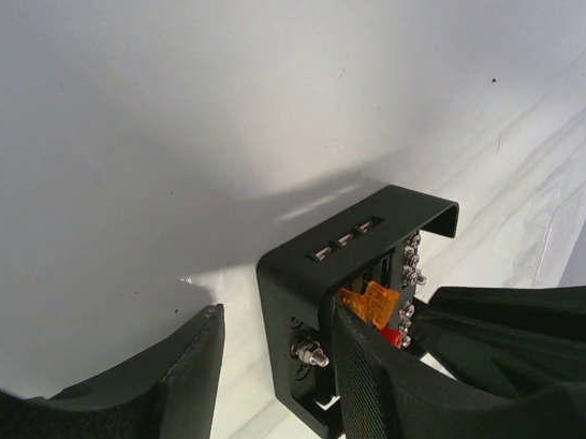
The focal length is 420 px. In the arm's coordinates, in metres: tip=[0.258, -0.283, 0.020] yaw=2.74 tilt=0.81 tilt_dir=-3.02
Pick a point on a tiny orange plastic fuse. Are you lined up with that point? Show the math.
Tiny orange plastic fuse: pixel (381, 297)
Spot straight below the gripper: (240, 295)
Offset right in the image ≈ 0.041 m
Offset up in the image ≈ -0.003 m
Image right, in the arm's axes = (cos(yaw), sin(yaw)) = (cos(2.74), sin(2.74)) = (-0.920, 0.391)
Image up, in the arm's axes = (-sin(yaw), cos(yaw)) = (-0.391, -0.920)
Move = offset right × image right + offset up × image up = 0.041 × (-0.920, 0.391) + (-0.003) × (-0.391, -0.920) = (-0.037, 0.019) m
Goal = tip + move = (0.258, -0.283) + (-0.037, 0.019) = (0.221, -0.264) m
Distance to move = √((-0.037)² + 0.019²) = 0.042 m
Lined up (within 0.02 m)? 0.042 ≥ 0.02, so no
